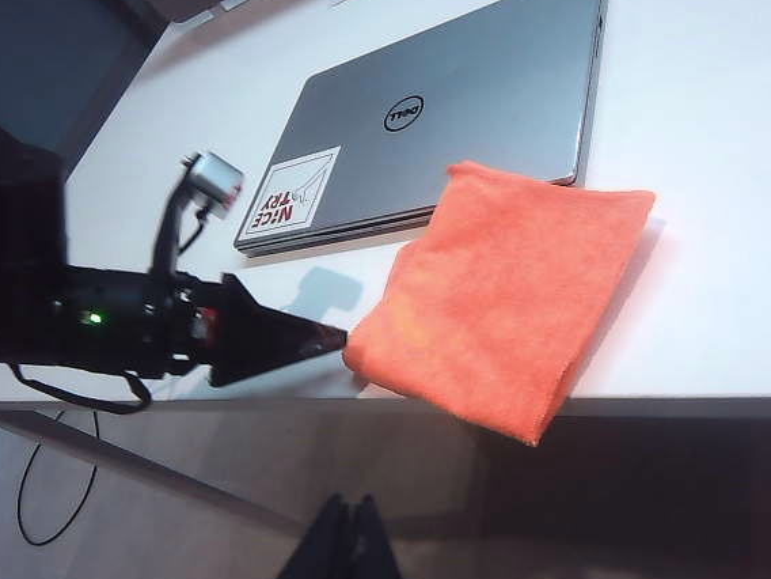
Input: how far the closed laptop at 443,109 from gripper fingers
Give it in centimeters.
Output: approx. 44.5 cm
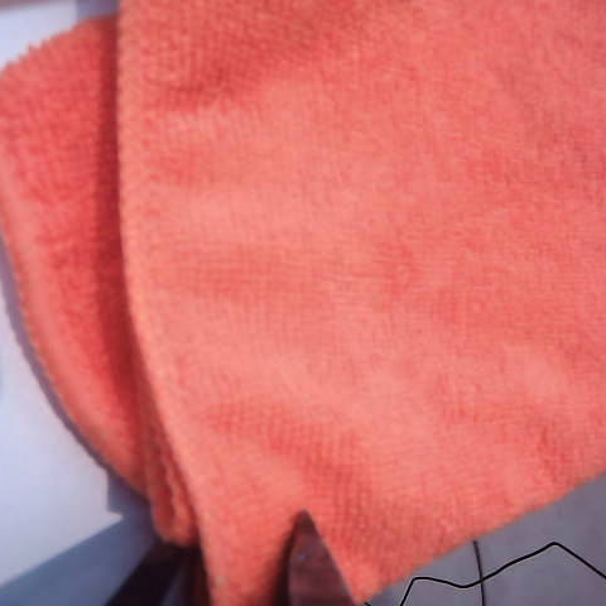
Input: how far the rag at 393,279 from gripper fingers
Give it in centimeters.
Output: approx. 6.2 cm
